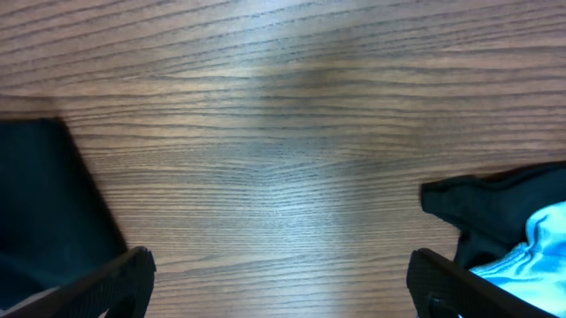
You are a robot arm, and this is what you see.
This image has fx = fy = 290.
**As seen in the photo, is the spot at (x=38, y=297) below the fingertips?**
yes

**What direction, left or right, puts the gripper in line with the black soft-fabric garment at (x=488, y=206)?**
right

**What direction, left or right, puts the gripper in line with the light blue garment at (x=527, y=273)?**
right

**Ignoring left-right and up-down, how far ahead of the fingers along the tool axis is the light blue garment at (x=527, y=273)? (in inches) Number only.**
3.8

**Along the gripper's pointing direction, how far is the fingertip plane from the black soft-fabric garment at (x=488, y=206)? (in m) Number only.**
0.102

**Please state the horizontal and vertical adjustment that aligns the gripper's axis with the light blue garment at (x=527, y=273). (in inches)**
7.7 right, 4.2 down

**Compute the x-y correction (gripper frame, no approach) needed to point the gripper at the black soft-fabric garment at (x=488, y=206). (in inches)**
5.9 right, 1.8 down

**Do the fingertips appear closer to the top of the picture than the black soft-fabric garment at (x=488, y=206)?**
no

